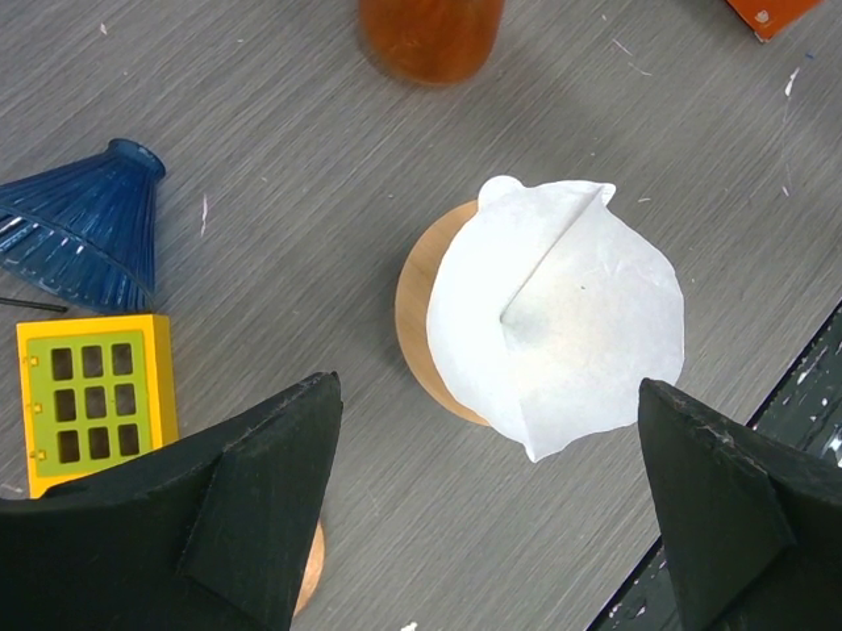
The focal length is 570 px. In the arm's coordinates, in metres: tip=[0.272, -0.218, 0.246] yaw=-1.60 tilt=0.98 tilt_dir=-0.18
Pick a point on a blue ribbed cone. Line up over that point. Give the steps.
Blue ribbed cone: at (61, 224)
Going straight down, the gripper lands at: (452, 381)
Gap right in the picture ≈ -0.168 m
Gap up in the picture ≈ 0.070 m
Picture right, in the arm's axes = (cos(yaw), sin(yaw)) = (cos(-1.60), sin(-1.60)) = (-0.029, -1.000)
Picture up, in the arm's axes = (-sin(yaw), cos(yaw)) = (1.000, -0.029)
Move = gap right * picture right + gap up * picture up = -0.168 * (-0.029, -1.000) + 0.070 * (1.000, -0.029) = (0.075, 0.166) m
Goal = tip + move = (0.272, -0.218) + (0.075, 0.166) = (0.347, -0.052) m
Length of the move = sqrt(0.075^2 + 0.166^2) = 0.182 m
Lined up to begin with (within 0.02 m)? 0.182 >= 0.02, so no
